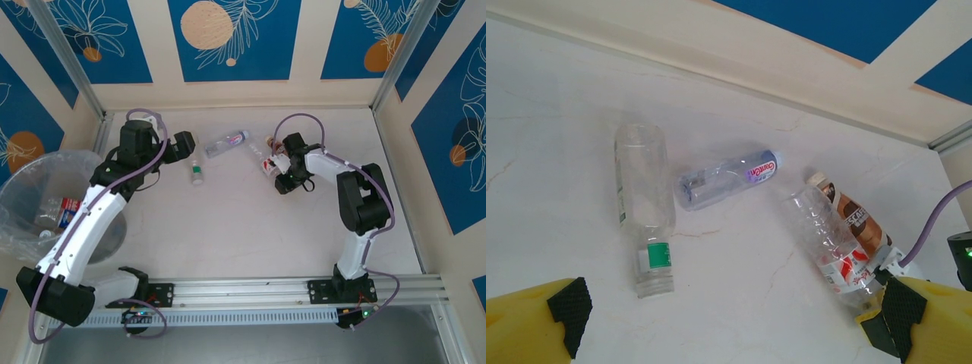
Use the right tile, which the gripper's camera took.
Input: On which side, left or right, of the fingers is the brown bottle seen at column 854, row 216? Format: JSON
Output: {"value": "right"}
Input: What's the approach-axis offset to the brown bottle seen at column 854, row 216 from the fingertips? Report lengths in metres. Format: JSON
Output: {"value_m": 0.336}
